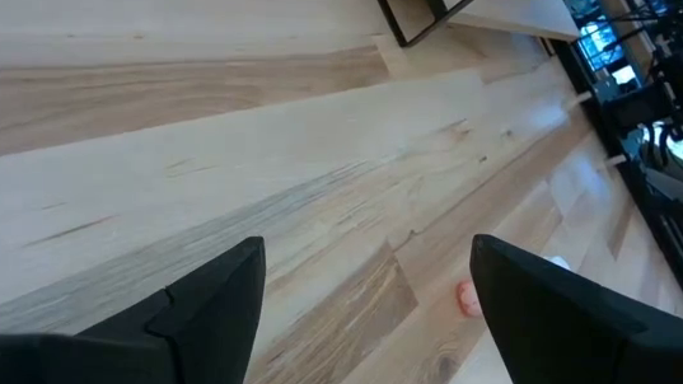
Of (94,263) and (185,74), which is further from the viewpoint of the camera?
(185,74)

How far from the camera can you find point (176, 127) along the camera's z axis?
17.3 cm

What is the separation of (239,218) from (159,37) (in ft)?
0.29

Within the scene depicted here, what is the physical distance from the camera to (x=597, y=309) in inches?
2.56

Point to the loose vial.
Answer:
[468, 296]

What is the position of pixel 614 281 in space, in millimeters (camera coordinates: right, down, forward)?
(310, 101, 472)

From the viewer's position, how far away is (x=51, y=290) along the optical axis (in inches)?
4.94

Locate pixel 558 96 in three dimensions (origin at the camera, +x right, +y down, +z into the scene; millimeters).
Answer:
(306, -135, 582)

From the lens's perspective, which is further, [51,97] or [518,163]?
[518,163]

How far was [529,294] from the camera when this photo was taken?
79 mm

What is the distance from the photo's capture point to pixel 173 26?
0.620ft

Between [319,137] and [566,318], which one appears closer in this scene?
[566,318]

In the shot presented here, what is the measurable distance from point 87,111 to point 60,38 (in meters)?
0.03

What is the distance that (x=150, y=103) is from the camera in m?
0.17

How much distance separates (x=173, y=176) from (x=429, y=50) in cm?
26.7

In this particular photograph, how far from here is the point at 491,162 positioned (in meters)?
0.36

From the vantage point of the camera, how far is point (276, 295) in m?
0.18

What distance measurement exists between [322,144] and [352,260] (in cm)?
6.5
